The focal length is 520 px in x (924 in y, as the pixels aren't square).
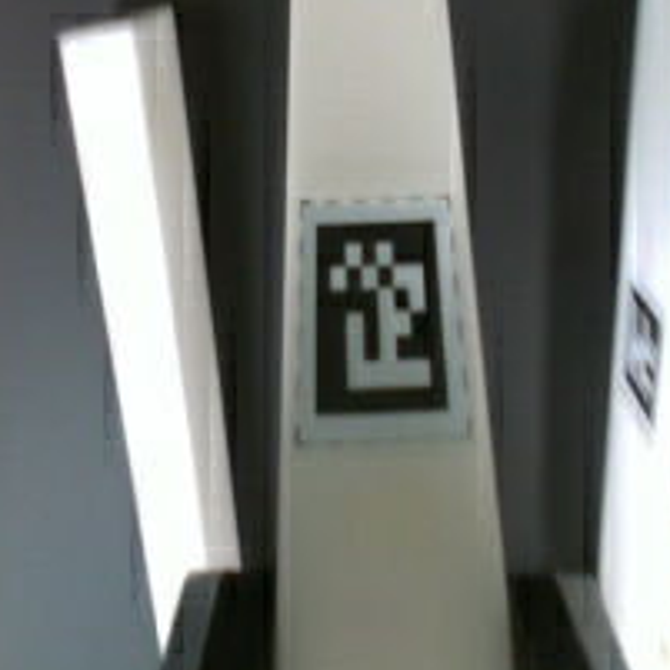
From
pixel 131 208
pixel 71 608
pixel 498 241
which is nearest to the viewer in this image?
pixel 131 208

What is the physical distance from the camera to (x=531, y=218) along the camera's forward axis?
0.17 metres

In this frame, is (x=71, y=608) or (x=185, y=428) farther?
(x=71, y=608)

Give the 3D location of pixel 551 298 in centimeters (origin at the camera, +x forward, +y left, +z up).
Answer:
(18.1, -7.5, 0.7)

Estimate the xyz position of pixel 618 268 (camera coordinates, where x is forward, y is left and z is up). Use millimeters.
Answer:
(177, -96, 13)

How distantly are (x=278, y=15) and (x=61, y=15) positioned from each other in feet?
0.23

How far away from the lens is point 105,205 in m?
0.15

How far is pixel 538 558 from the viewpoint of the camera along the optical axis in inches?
8.13

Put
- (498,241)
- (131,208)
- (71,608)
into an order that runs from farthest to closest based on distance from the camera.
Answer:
(71,608) → (498,241) → (131,208)

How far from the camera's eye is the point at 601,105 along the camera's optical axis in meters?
0.17

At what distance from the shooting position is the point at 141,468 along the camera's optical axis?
0.17 meters

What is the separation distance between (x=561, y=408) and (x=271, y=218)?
0.365 feet

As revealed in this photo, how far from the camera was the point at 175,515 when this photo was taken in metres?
0.18

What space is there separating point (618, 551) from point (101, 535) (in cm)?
19.9

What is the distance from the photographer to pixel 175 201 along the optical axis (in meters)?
0.16

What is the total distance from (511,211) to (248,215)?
0.292 feet

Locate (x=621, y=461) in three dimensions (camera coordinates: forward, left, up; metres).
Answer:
(0.185, -0.102, -0.025)

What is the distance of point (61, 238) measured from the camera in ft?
0.61

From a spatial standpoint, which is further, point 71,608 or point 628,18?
point 71,608

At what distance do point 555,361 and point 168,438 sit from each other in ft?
0.44

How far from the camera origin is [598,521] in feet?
0.66

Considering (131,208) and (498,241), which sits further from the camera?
(498,241)

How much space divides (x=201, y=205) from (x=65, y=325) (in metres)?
0.06
